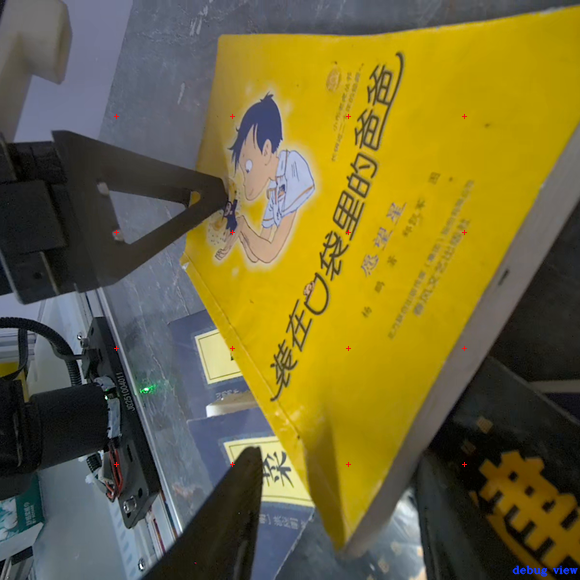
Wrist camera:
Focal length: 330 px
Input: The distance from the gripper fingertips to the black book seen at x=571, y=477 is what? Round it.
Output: From the end effector fingertips to the black book seen at x=571, y=477 it is 2 inches.
